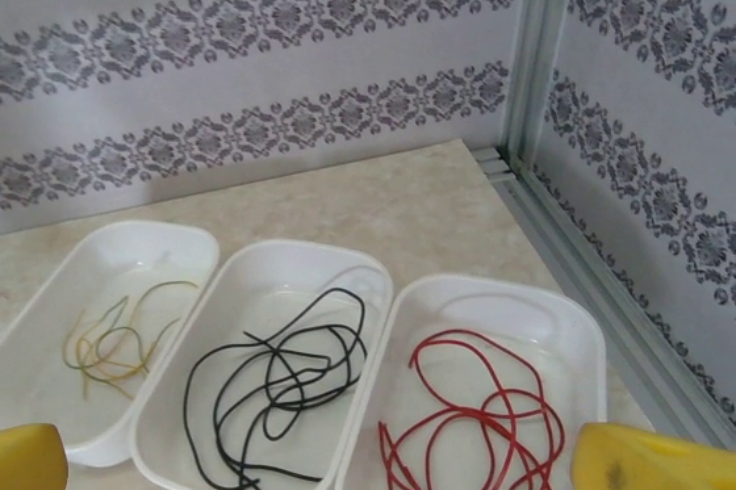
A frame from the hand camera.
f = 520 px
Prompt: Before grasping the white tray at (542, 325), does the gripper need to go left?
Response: no

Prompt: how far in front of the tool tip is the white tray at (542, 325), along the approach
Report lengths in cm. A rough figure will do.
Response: Depth-wise, along the approach, the white tray at (542, 325) lies in front of the fingers by 30 cm.

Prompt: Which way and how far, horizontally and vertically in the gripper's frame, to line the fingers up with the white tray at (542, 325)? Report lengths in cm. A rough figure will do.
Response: The in-plane displacement from the gripper axis to the white tray at (542, 325) amounts to 20 cm to the right and 17 cm down.

